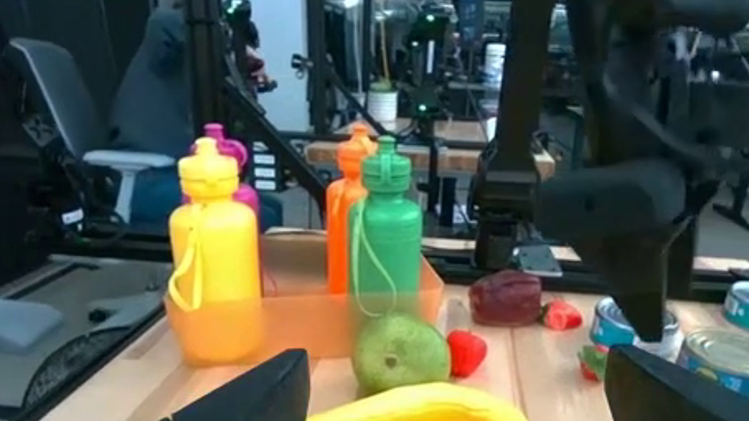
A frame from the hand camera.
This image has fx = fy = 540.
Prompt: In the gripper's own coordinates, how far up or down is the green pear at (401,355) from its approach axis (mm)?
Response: Down: 145 mm.

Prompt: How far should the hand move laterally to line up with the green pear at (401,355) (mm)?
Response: Left: 26 mm.

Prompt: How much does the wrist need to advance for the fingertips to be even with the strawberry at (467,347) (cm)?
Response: 34.1 cm.

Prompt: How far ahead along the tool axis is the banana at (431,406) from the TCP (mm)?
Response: 244 mm.

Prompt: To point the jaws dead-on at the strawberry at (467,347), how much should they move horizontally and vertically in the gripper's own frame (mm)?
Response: Right: 32 mm; down: 170 mm.

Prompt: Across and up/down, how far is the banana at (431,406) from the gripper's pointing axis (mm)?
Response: Left: 3 mm; down: 169 mm.

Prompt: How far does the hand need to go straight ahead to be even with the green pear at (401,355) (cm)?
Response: 27.8 cm.

